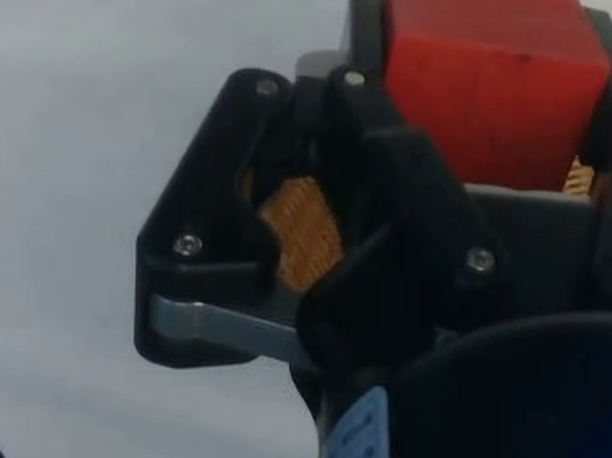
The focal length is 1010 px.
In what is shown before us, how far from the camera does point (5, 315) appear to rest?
64.9 centimetres

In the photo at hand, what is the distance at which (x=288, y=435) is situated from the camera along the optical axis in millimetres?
687

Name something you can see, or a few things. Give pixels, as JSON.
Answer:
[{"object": "cube", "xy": [485, 71]}]

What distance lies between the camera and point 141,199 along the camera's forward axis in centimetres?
58.5

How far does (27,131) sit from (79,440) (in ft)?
0.803

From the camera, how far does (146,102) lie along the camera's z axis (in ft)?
1.791

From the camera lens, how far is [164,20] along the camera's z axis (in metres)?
0.516

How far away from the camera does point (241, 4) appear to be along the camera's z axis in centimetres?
50.6

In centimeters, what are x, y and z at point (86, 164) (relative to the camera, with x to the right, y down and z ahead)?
(-12.3, -3.6, 57.4)

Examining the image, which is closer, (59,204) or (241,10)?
(241,10)

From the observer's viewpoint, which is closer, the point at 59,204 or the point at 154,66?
the point at 154,66

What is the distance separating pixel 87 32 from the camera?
52.5 cm

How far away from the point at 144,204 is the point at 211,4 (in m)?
0.135

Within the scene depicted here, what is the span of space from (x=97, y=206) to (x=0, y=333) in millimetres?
127

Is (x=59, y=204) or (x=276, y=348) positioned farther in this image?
(x=59, y=204)

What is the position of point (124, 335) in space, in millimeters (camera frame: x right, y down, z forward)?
(-113, 66, 648)

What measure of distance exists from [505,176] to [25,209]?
448 mm

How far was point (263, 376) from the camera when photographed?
658 millimetres
